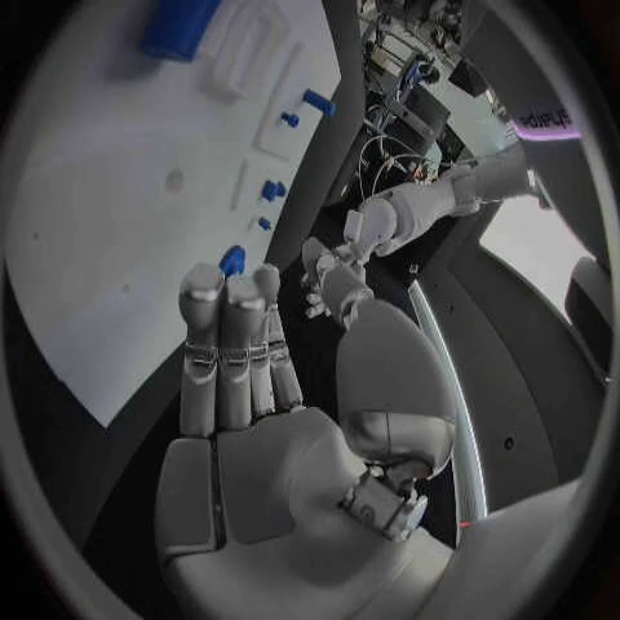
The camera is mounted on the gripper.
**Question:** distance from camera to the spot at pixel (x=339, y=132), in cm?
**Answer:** Roughly 36.1 cm.

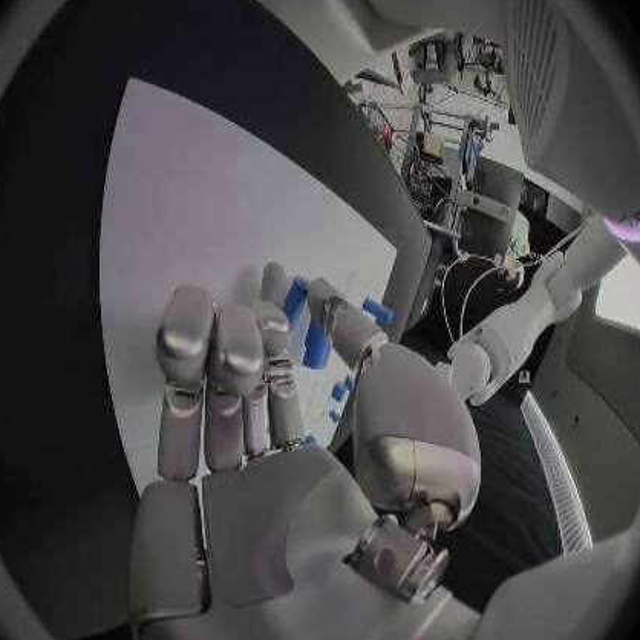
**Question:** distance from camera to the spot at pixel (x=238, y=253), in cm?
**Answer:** Roughly 11.9 cm.

